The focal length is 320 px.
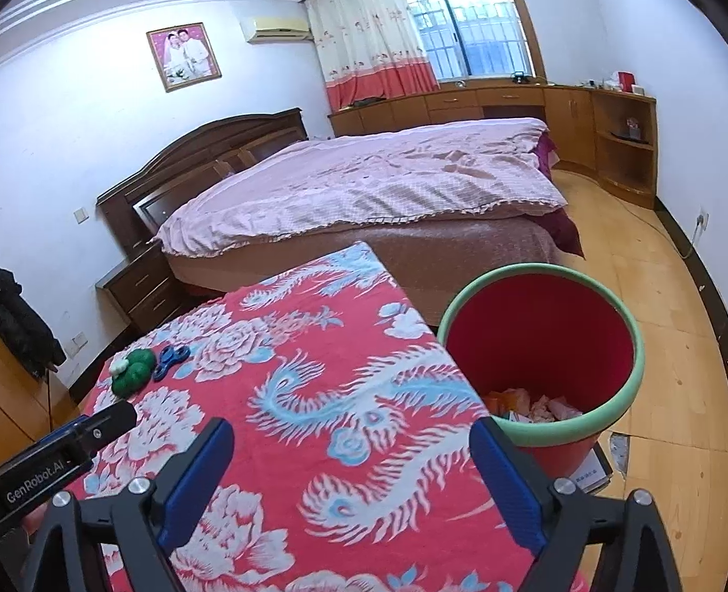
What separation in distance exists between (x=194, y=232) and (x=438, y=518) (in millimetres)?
1674

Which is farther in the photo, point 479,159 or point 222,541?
point 479,159

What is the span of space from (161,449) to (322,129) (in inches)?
139.07

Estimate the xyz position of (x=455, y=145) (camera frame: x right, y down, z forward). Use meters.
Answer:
(0.409, -0.680, 1.267)

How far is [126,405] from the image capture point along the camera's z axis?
141 mm

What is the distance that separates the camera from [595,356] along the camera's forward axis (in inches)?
13.48

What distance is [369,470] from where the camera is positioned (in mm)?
204

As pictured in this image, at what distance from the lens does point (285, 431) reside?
0.253 meters

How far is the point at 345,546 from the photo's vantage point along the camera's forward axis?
159 mm

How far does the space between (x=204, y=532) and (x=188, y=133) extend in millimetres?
2520

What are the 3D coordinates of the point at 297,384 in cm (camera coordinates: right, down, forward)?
(-6.5, 8.6, 29.9)

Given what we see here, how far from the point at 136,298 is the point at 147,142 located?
116.2 cm

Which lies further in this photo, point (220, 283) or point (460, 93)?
point (460, 93)

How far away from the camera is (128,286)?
4.718ft

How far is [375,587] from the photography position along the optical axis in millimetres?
130

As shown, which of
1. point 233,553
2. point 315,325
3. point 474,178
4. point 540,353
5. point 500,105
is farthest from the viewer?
point 500,105

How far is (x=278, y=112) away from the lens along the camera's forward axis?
2.625 metres

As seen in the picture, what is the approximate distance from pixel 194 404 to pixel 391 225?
2.189ft

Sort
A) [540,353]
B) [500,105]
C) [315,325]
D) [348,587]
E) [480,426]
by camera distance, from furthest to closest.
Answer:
[500,105]
[540,353]
[315,325]
[348,587]
[480,426]

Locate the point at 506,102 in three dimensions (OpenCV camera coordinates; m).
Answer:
(1.273, -1.769, 2.254)

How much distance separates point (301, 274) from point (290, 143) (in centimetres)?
264.3

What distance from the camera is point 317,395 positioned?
279 millimetres

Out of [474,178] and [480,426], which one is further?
[474,178]
